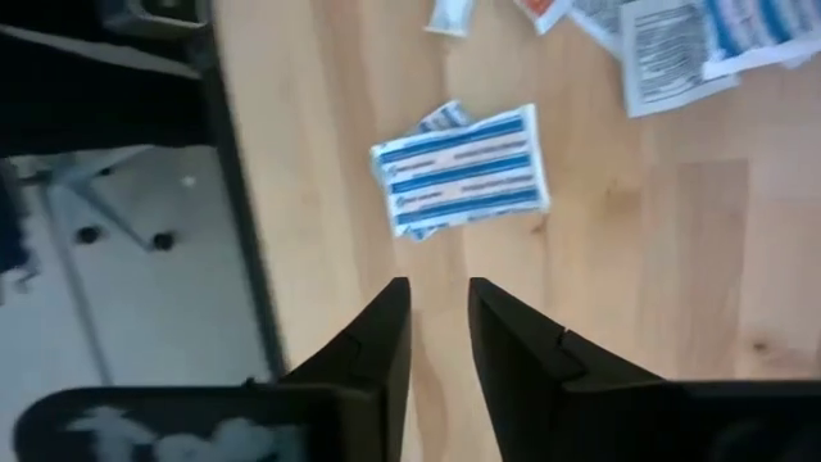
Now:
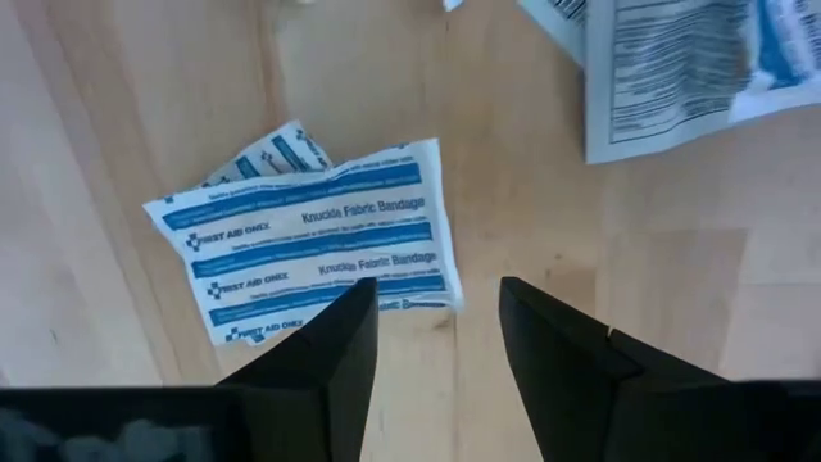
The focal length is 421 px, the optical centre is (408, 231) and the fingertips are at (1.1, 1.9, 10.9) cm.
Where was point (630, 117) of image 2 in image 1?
[653, 86]
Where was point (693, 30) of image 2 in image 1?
[684, 33]
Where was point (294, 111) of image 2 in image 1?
[453, 96]
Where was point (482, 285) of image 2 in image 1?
[563, 203]
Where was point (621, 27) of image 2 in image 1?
[640, 34]
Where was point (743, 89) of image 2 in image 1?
[708, 60]
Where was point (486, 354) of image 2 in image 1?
[566, 253]
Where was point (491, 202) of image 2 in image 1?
[568, 147]
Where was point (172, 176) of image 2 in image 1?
[386, 131]
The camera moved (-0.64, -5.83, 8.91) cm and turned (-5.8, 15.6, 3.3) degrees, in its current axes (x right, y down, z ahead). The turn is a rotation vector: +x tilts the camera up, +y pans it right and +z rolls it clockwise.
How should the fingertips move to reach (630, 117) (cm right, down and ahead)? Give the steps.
Same point in image 1: (653, 86)
Lens distortion: small
With the camera's turn undone = (653, 86) rotated by (5.8, -15.6, -3.3) degrees = (515, 45)
Parallax in x = 515 − 630 = -115 px
Pixels from centre = 515 − 408 = 107 px
Depth = (focal length × move right − pixels from centre × move ahead) / parallax = (421 × (-0.64) − 107 × 8.91) / (-115) = (-269.44 − 953.37) / (-115) = -1222.81 / (-115) = 10.6 cm
Right of the camera = (x − centre x) × depth / focal length = (630 − 408) × 10.6 / 421 = 5.6 cm
Down from the camera = (y − centre y) × depth / focal length = (117 − 231) × 10.6 / 421 = -2.9 cm
From the fingertips = (right, down, depth) − fingertips = (5.6, -2.9, 10.6) − (1.1, 1.9, 10.9) = (4.5, -4.8, -0.3) cm
Would the fingertips close on that exact spot? no
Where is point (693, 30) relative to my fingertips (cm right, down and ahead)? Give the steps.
Same point in image 1: (684, 33)
Lens distortion: small
With the camera's turn undone = (684, 33) rotated by (5.8, -15.6, -3.3) degrees = (540, -5)
Parallax in x = 540 − 693 = -153 px
Pixels from centre = 540 − 408 = 132 px
Depth = (focal length × move right − pixels from centre × move ahead) / parallax = (421 × (-0.64) − 132 × 8.91) / (-153) = (-269.44 − 1176.12) / (-153) = -1445.56 / (-153) = 9.4 cm
Right of the camera = (x − centre x) × depth / focal length = (693 − 408) × 9.4 / 421 = 6.4 cm
Down from the camera = (y − centre y) × depth / focal length = (30 − 231) × 9.4 / 421 = -4.5 cm
From the fingertips = (right, down, depth) − fingertips = (6.4, -4.5, 9.4) − (1.1, 1.9, 10.9) = (5.3, -6.4, -1.5) cm
Would the fingertips close on that exact spot? no
